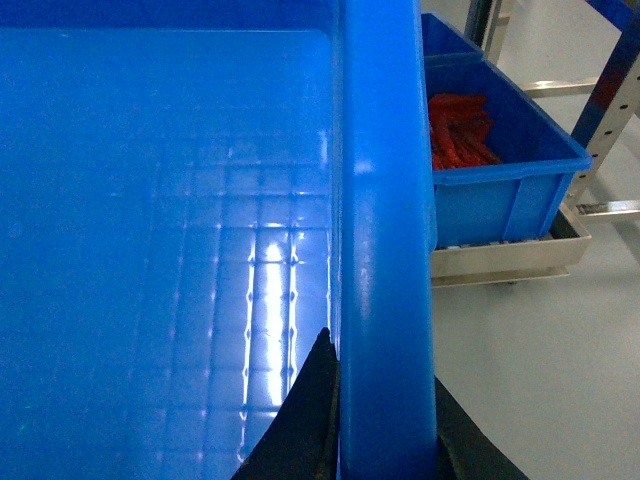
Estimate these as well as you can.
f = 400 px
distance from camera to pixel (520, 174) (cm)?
65.3 centimeters
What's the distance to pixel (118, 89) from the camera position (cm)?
26.6 centimeters
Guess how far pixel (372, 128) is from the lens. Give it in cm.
8.0 centimeters
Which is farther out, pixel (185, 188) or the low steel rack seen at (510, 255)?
the low steel rack seen at (510, 255)
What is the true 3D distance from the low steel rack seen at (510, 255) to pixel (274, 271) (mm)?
625 millimeters
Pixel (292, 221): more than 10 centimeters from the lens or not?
yes
